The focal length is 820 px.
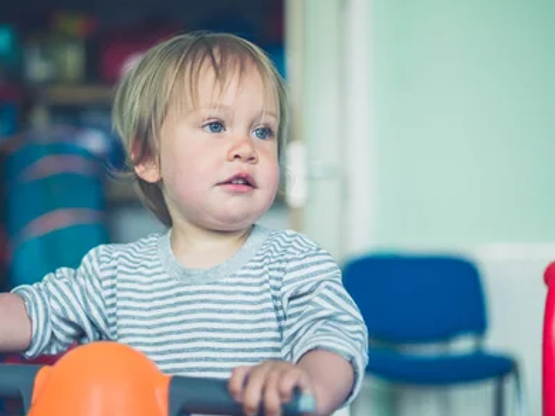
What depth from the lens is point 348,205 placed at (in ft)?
9.65

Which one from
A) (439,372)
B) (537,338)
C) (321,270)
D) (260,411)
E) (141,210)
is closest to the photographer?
(260,411)

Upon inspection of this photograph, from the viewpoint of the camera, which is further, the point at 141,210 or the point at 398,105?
the point at 141,210

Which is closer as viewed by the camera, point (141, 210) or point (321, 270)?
point (321, 270)

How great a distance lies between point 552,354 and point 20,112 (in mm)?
3298

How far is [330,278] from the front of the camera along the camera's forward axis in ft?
2.61

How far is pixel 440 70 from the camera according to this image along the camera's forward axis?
299cm

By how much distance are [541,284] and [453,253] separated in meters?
0.33

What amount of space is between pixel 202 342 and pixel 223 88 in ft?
0.82

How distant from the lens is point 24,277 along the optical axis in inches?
122

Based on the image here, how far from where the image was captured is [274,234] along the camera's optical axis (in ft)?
2.87

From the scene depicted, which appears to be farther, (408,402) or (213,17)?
(213,17)

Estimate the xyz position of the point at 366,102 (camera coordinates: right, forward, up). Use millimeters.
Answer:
(321, 2971, 378)

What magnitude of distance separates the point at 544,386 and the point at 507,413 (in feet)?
6.67

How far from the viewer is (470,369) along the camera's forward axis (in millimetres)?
2320

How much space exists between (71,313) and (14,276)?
245 centimetres

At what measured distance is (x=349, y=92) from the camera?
9.74 ft

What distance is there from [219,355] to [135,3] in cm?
373

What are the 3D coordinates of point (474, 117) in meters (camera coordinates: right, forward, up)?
(0.71, 2.98, 0.33)

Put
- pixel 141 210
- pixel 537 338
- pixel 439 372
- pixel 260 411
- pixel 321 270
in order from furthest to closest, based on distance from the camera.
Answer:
pixel 141 210
pixel 537 338
pixel 439 372
pixel 321 270
pixel 260 411

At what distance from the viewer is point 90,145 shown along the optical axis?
3645 mm

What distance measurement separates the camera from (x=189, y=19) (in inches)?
165

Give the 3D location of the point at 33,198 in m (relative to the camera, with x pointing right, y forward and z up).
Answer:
(-0.96, 3.20, 0.04)
